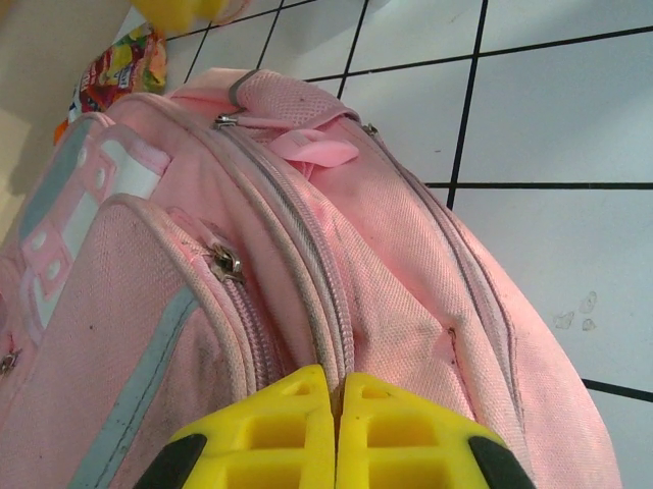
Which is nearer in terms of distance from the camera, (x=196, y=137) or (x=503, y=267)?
(x=196, y=137)

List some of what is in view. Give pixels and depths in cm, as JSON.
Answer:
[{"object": "student bag", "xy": [306, 255], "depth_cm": 11.4}]

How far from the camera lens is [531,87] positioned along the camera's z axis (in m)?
0.24

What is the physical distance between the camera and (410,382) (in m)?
0.12

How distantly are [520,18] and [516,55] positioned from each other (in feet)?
0.10

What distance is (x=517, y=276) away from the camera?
8.19 inches

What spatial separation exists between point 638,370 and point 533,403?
8.1 cm

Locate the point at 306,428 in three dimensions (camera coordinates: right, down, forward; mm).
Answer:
(-3, 31, 68)

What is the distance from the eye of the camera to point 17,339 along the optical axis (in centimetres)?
22.5

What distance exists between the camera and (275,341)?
0.11 m

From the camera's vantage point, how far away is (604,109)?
8.63 inches

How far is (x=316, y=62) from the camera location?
0.34m

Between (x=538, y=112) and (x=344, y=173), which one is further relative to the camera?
(x=538, y=112)

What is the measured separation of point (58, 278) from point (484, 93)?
0.907 ft

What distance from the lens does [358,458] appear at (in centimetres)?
5.8

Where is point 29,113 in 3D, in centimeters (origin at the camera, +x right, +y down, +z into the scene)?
(-37.7, -17.0, 50.9)

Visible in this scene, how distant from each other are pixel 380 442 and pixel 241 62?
40.0cm

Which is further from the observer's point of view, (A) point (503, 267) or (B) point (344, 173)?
(A) point (503, 267)
